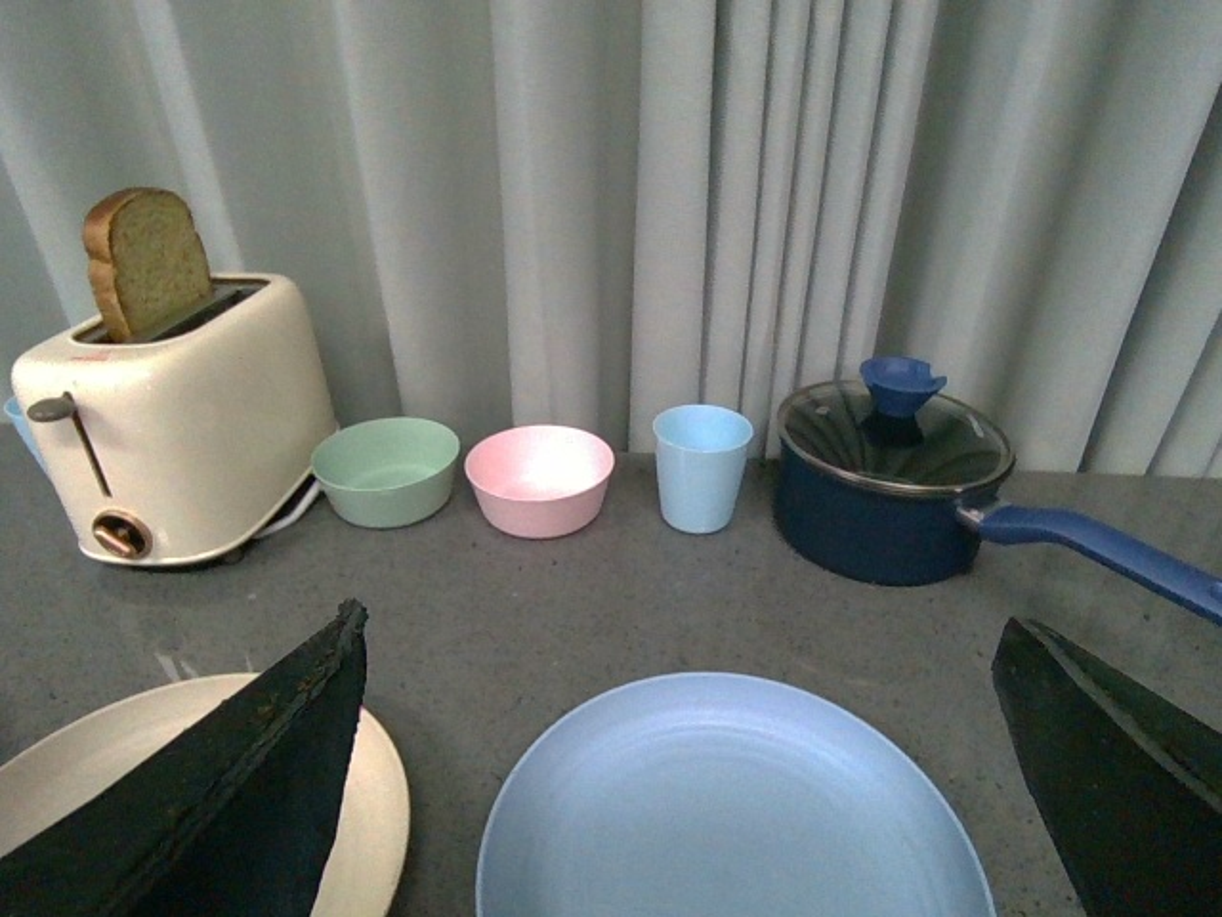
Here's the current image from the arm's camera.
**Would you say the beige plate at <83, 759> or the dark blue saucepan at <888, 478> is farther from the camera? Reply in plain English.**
The dark blue saucepan, it's more distant.

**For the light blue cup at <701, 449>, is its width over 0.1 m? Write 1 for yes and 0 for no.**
0

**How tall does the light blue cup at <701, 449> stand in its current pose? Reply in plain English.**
I'd say 0.079 m.

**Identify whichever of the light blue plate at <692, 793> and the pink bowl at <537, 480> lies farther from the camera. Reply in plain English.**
My answer is the pink bowl.

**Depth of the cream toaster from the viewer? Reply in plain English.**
Estimated at 0.494 m.

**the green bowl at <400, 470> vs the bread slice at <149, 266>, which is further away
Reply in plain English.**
The green bowl is more distant.

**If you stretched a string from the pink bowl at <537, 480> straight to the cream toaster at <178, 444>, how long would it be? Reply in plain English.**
approx 0.271 m

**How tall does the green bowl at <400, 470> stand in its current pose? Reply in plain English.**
It's 0.041 m tall.

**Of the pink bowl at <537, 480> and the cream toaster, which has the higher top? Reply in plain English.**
The cream toaster is taller.

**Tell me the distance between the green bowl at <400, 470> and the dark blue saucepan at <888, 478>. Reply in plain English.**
About 0.402 m apart.

